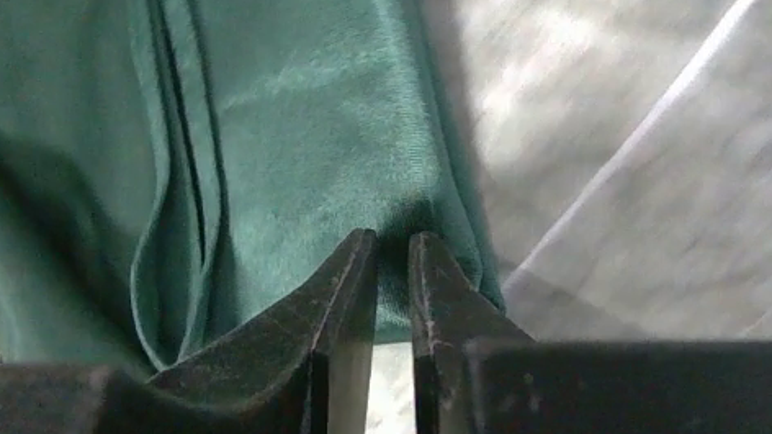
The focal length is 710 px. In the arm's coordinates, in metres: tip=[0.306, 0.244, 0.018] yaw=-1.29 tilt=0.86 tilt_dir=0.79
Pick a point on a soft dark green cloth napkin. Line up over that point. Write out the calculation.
Soft dark green cloth napkin: pixel (193, 110)
Spot straight below the gripper: (415, 237)
Error right in the image ≈ -0.060 m
Error up in the image ≈ 0.027 m
Image right, in the arm's axes = (cos(yaw), sin(yaw)) = (cos(-1.29), sin(-1.29)) = (0.277, -0.961)
Image up, in the arm's axes = (-sin(yaw), cos(yaw)) = (0.961, 0.277)
Move = error right × image right + error up × image up = -0.060 × (0.277, -0.961) + 0.027 × (0.961, 0.277) = (0.009, 0.065) m
New position = tip + move = (0.306, 0.244) + (0.009, 0.065) = (0.315, 0.309) m
Distance to move = √(0.009² + 0.065²) = 0.066 m
Lined up to begin with (within 0.02 m)? 0.066 ≥ 0.02, so no
